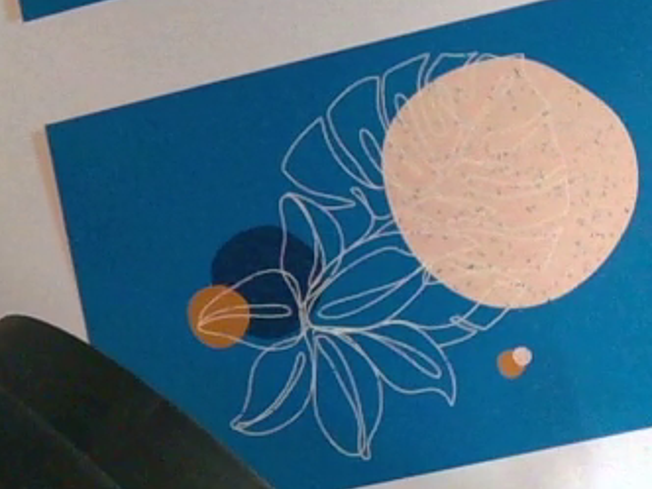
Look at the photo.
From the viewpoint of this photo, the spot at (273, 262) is 757 mm away.
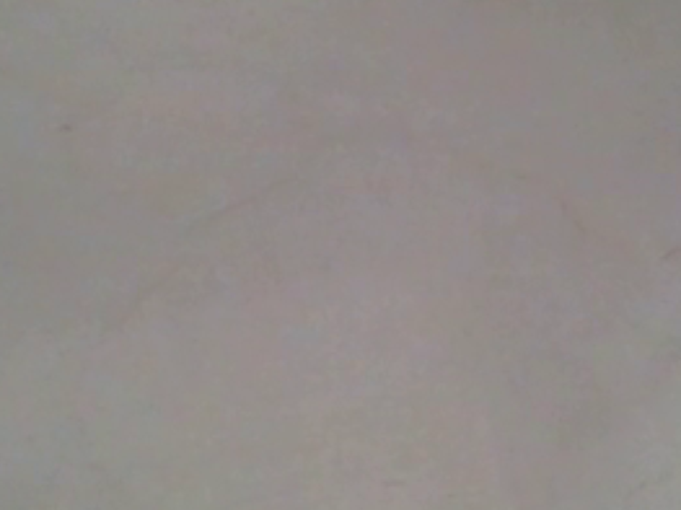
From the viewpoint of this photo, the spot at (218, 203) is 290 mm away.
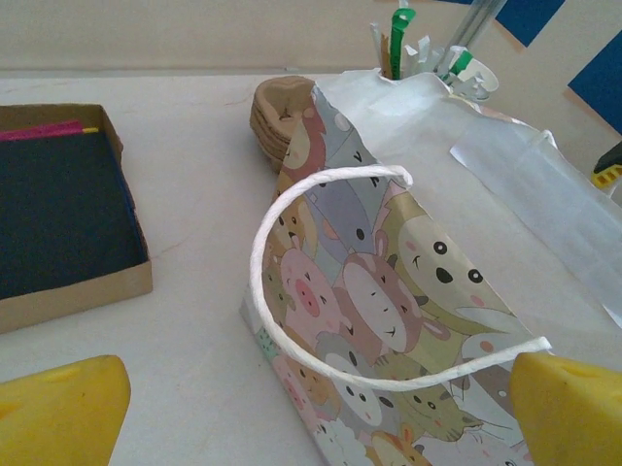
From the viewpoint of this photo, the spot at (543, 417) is 81 mm away.
